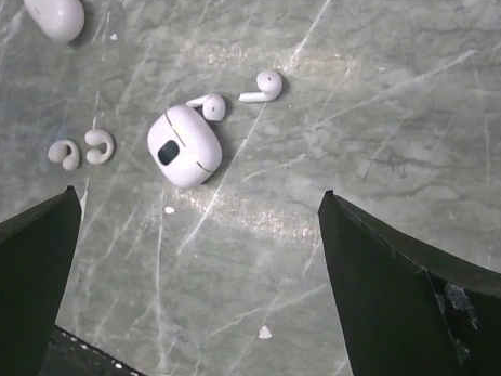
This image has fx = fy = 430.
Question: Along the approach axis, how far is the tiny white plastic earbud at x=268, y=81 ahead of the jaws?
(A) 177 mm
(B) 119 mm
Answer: B

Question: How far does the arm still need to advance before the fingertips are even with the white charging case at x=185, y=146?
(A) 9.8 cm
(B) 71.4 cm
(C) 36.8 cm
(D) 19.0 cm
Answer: A

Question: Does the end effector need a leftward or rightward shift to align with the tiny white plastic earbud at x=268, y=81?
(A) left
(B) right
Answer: B

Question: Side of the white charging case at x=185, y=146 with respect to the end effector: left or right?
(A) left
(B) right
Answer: A

